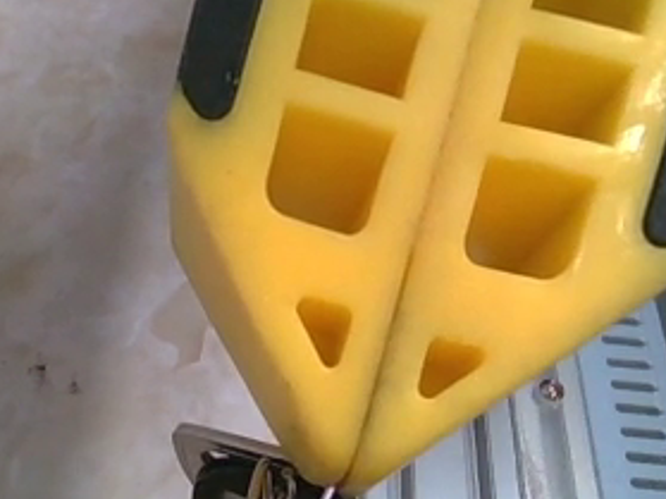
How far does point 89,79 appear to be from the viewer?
19.13 inches

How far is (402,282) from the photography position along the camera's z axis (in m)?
0.090

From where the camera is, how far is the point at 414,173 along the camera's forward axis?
88mm

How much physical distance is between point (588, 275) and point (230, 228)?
3.4 cm

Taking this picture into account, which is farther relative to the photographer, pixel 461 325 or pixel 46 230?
pixel 46 230

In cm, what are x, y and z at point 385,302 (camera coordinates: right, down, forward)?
(0.5, 0.5, 8.9)

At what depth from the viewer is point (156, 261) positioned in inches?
16.21

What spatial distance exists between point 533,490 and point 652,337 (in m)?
0.098

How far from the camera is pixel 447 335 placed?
0.090 meters

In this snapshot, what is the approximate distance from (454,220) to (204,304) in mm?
28

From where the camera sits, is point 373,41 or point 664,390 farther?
point 664,390

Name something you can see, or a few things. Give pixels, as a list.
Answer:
- key (254,490)

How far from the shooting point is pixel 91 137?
1.504ft

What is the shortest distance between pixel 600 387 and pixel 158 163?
224 mm

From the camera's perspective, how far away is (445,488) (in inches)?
14.08

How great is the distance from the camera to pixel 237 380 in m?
0.377

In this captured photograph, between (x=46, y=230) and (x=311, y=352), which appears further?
(x=46, y=230)

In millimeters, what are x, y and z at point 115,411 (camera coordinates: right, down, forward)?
(-85, 63, 361)
